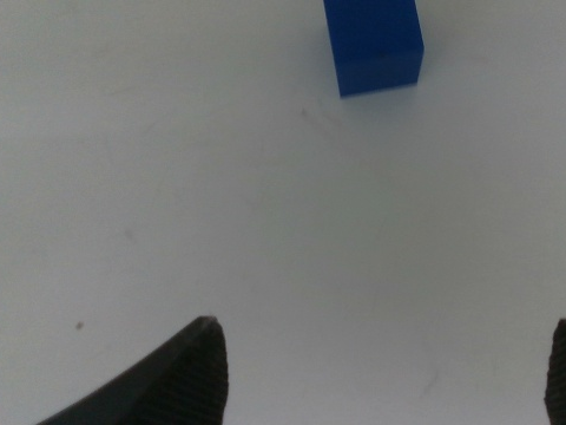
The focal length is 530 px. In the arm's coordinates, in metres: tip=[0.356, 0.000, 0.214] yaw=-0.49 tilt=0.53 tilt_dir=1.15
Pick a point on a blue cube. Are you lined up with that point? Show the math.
Blue cube: pixel (375, 30)
Going straight down, the gripper lands at: (386, 321)
Error right in the image: about -0.006 m
Error up in the image: about 0.164 m
Image right, in the arm's axes = (cos(yaw), sin(yaw)) = (cos(-0.49), sin(-0.49)) = (0.882, -0.471)
Image up, in the arm's axes = (-sin(yaw), cos(yaw)) = (0.471, 0.882)
Move = error right * image right + error up * image up = -0.006 * (0.882, -0.471) + 0.164 * (0.471, 0.882) = (0.072, 0.147) m
Target = tip + move = (0.356, 0.000) + (0.072, 0.147) = (0.428, 0.147) m
Length of the move = sqrt(0.072^2 + 0.147^2) = 0.164 m
Lined up (within 0.02 m)? 0.164 >= 0.02, so no
